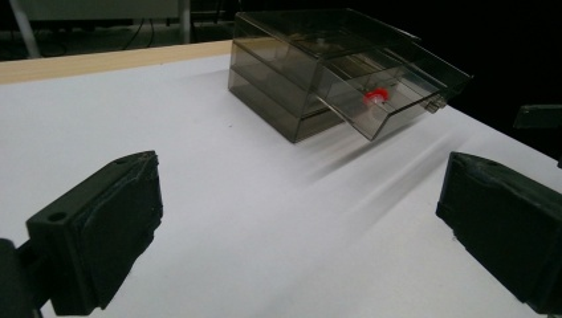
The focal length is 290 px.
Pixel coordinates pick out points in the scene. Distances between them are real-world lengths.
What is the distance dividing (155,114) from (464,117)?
0.494m

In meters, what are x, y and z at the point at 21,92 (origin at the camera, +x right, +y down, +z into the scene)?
(-0.275, -0.071, 0.303)

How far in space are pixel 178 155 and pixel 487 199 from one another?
0.855 feet

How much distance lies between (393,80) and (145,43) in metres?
1.819

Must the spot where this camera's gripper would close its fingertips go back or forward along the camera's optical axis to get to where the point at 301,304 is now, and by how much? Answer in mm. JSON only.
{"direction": "forward", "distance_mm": 91}

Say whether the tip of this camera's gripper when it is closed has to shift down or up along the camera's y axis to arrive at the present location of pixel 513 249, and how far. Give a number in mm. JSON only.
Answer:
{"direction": "down", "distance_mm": 20}

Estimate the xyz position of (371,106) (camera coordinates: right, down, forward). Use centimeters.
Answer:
(7.9, -4.6, 24.9)

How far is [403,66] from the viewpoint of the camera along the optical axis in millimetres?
423

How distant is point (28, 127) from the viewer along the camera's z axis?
0.879 feet

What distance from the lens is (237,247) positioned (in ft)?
0.737

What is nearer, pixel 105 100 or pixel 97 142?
pixel 97 142

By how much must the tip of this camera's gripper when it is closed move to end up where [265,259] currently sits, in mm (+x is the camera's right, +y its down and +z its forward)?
(-22, 75, 110)

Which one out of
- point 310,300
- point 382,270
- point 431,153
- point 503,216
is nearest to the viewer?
point 503,216

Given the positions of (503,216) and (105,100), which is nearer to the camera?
(503,216)

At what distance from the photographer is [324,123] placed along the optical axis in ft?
1.178

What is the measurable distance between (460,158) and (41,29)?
7.048 feet

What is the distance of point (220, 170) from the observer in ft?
0.927

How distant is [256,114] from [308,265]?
0.206 meters

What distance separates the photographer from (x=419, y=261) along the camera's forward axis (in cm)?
25.1

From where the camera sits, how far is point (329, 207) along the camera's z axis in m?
0.277

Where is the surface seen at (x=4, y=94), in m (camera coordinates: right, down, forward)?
(-0.284, -0.066, 0.294)

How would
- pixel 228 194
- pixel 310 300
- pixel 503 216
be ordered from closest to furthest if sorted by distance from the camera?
pixel 503 216 < pixel 310 300 < pixel 228 194

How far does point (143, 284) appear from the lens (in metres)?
0.189

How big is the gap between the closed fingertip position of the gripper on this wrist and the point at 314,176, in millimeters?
195

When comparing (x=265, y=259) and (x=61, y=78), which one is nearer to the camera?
(x=265, y=259)

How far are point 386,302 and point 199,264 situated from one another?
0.469 ft

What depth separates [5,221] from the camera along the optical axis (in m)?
0.200
